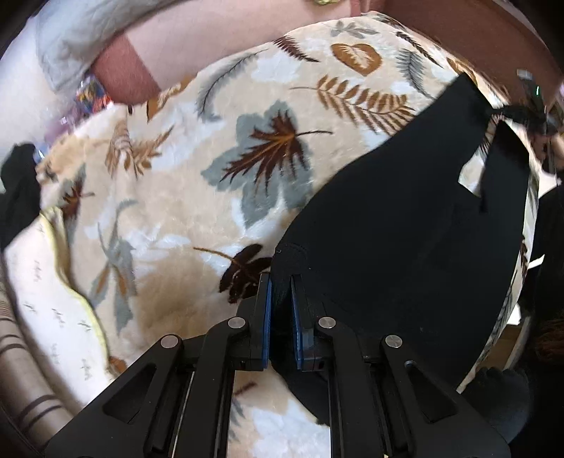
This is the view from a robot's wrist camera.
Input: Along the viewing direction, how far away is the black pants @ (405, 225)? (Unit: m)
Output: I'd say 0.17 m.
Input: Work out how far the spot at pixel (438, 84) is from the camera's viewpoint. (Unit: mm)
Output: Roughly 277 mm.
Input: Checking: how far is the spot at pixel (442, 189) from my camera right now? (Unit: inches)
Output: Maybe 7 in.
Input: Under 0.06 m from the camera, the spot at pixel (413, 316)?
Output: No.
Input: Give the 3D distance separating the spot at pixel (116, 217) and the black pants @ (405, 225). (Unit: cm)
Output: They're about 28 cm apart.
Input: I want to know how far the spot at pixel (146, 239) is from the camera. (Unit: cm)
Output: Maybe 17 cm.
